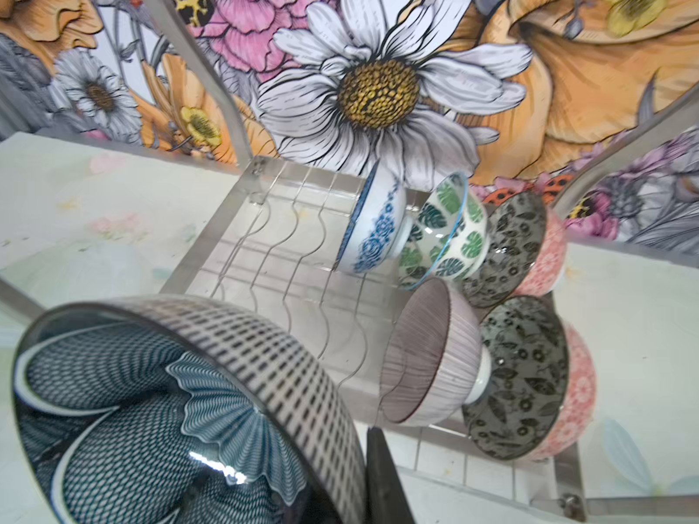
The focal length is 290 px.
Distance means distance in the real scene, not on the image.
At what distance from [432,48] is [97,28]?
17.22 inches

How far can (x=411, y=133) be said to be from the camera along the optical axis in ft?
1.343

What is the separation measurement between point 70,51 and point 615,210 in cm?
81.4

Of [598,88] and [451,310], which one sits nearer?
[451,310]

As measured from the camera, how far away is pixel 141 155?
52.6 centimetres

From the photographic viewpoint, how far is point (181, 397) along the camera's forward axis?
118 millimetres

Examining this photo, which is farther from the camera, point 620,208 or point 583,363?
point 620,208

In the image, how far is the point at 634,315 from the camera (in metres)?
0.354

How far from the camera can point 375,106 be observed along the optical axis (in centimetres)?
39.4

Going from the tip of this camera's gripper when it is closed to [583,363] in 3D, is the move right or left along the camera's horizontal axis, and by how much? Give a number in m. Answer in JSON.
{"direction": "right", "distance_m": 0.146}

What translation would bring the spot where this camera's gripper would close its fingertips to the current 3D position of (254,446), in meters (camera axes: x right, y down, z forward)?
(-0.040, 0.017, 0.028)

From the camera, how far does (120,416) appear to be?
4.24 inches

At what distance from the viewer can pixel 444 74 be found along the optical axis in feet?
1.143

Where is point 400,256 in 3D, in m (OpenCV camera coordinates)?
(0.063, -0.004, 0.357)

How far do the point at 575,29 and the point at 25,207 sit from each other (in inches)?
27.66

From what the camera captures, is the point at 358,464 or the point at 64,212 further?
the point at 64,212

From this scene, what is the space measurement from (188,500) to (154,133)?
0.569 meters

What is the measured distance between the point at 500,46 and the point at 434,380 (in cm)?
33.1

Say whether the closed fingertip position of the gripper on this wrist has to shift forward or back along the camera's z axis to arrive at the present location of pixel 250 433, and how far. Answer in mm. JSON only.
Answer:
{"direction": "forward", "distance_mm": 28}

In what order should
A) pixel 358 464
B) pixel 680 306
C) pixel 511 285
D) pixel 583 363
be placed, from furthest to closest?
pixel 680 306 → pixel 511 285 → pixel 583 363 → pixel 358 464

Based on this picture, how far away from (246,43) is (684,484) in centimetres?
63.3

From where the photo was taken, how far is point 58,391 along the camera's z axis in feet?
0.298

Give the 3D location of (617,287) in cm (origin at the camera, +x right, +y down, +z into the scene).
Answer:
(35.3, 3.3, 37.7)

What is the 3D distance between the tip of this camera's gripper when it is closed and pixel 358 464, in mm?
25

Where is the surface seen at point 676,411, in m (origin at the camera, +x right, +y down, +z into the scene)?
(0.339, 0.144, 0.290)

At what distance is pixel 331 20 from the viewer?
33.8 centimetres

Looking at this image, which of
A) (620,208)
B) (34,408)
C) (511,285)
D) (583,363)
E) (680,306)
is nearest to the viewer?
(34,408)
